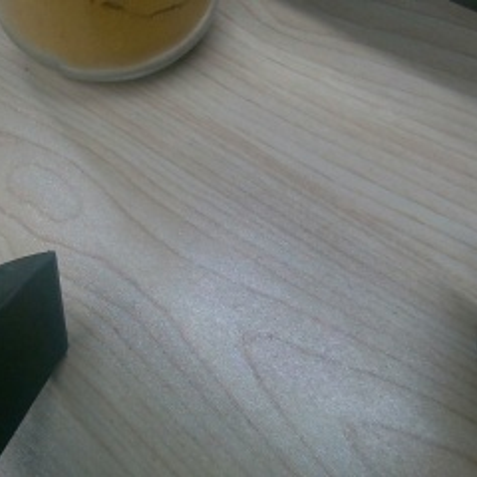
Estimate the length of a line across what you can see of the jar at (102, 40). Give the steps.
Physical size ~ 4.9 cm
Opposite edges: (12, 40), (197, 40)
Size in pixels = 197 - 12 = 185 px
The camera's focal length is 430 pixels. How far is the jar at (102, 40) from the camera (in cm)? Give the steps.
Distance from the camera = focal length * physical size / size in pixels = 430 * 4.9 / 185 = 11.4 cm
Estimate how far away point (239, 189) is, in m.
0.11
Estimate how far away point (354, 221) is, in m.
0.11
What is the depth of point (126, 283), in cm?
9.9
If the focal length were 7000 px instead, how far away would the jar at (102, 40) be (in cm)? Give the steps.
Distance from the camera = focal length * physical size / size in pixels = 7000 * 4.9 / 185 = 185.4 cm
